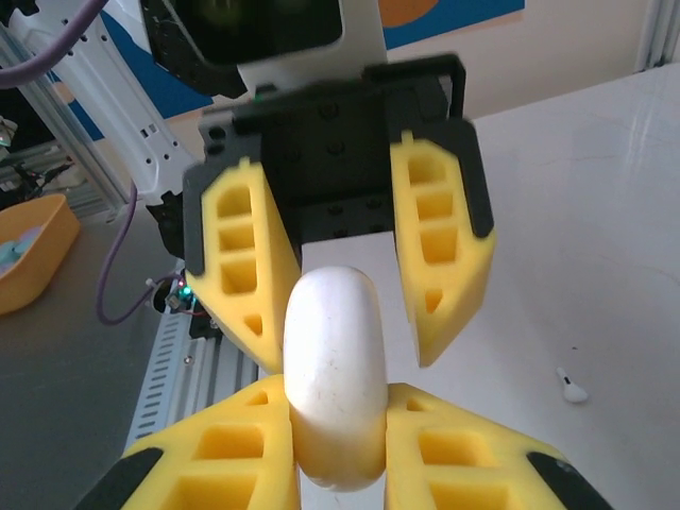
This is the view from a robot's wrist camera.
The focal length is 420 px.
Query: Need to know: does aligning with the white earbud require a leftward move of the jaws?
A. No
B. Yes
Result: A. No
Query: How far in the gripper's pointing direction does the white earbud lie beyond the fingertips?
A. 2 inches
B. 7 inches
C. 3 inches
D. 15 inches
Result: B. 7 inches
